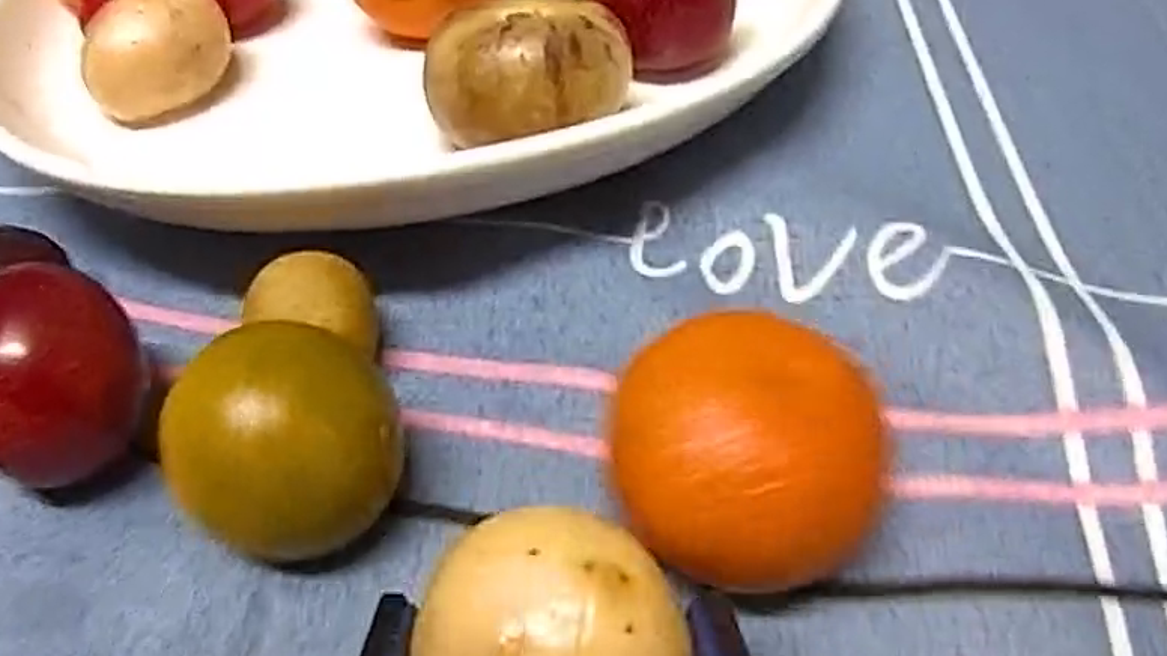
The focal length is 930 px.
- The orange fruit at column 742, row 426 width? In inches, please. Leave out the unit.
= 1.6
- Depth reading at the plate at column 316, row 134? In inches, please. Leave out the unit.
= 8.5
- Distance from the orange fruit at column 742, row 426 to the plate at column 316, row 134? In inches, please. Leave out the unit.
= 5.6
